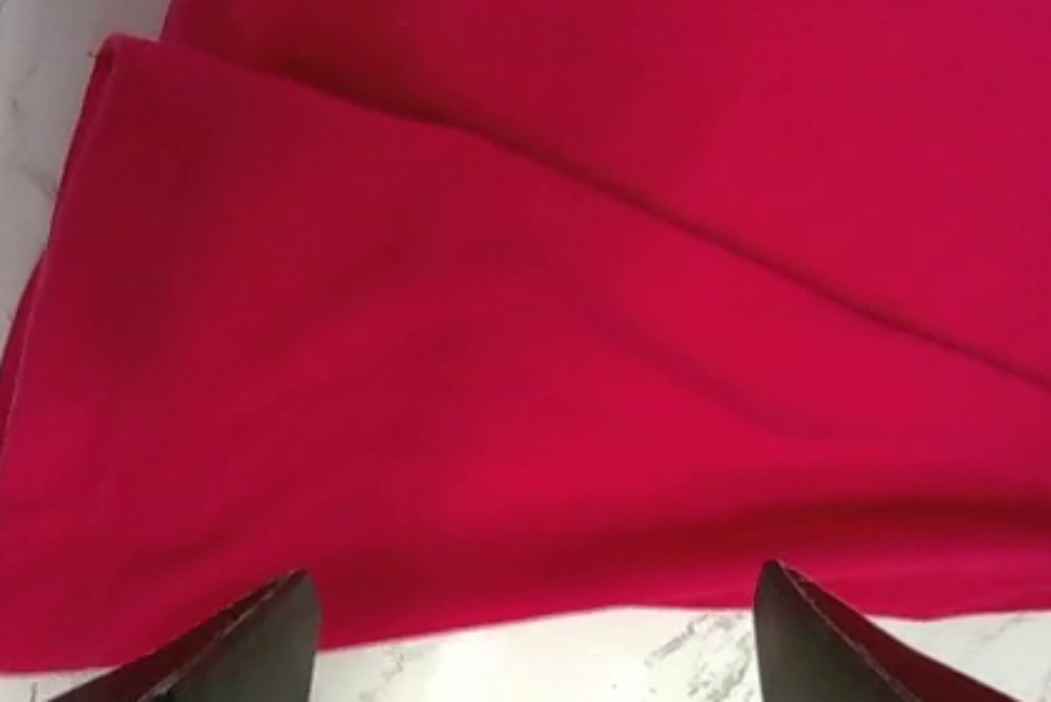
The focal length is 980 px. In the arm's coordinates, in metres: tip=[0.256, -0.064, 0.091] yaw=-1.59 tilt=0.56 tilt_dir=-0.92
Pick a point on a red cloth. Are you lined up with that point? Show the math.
Red cloth: at (557, 236)
Where the gripper would land: (368, 380)
Offset right in the image ≈ 0.046 m
Offset up in the image ≈ 0.026 m
Image right, in the arm's axes = (cos(yaw), sin(yaw)) = (cos(-1.59), sin(-1.59)) = (-0.019, -1.000)
Image up, in the arm's axes = (-sin(yaw), cos(yaw)) = (1.000, -0.019)
Move = offset right · image right + offset up · image up = 0.046 · (-0.019, -1.000) + 0.026 · (1.000, -0.019) = (0.025, -0.046) m
Goal = tip + move = (0.256, -0.064) + (0.025, -0.046) = (0.281, -0.110) m
Length of the move = √(0.025² + (-0.046)²) = 0.052 m
Lined up (within 0.02 m)? 0.052 ≥ 0.02, so no
